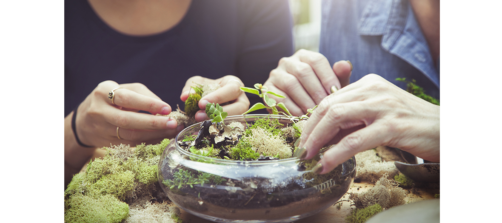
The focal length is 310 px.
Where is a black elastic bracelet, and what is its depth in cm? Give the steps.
Position in the image: (75, 128)
Endpoints: (73, 109), (81, 145)
Size in pixels = √((81 − 73)² + (145 − 109)²) = 37 px
Real size ≈ 5.0 cm
Depth = focal length × real size / size in pixels = 310 × 5.0 / 37 = 41.9 cm
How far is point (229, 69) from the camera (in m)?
0.577
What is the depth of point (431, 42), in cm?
43.1
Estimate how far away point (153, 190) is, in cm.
27.4
